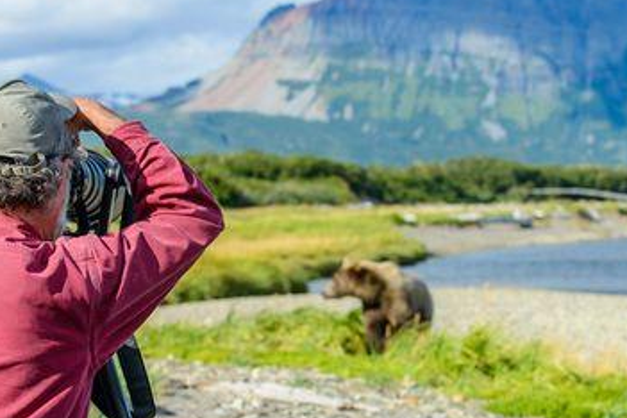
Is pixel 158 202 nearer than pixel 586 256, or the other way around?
pixel 158 202

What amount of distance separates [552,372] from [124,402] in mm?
9585

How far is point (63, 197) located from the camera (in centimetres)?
290

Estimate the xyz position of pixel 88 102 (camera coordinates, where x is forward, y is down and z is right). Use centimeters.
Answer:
(316, -26, -56)

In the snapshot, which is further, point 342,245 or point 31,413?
point 342,245

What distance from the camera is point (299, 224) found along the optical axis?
60.7 metres

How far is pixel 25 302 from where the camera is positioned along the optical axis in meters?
2.69

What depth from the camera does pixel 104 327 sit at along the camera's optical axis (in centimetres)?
280

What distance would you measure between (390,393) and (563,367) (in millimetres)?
2007

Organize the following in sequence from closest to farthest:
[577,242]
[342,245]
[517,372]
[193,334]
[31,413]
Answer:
[31,413]
[517,372]
[193,334]
[342,245]
[577,242]

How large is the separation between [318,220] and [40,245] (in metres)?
59.2

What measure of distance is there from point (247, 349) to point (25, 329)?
12.2 meters

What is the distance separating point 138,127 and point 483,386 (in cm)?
945

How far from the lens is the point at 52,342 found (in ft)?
8.92

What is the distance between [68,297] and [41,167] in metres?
0.31

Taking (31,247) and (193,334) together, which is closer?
(31,247)

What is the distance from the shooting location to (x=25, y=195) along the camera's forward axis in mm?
2816

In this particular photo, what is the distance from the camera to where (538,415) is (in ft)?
35.4

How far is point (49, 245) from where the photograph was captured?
278cm

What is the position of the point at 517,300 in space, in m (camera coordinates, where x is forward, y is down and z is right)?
(31.82, 2.27, 5.00)

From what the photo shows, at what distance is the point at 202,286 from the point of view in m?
33.7

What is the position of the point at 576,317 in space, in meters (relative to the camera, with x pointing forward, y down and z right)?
(28.19, 2.35, 5.70)

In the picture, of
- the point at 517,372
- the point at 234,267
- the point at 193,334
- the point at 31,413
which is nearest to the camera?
the point at 31,413
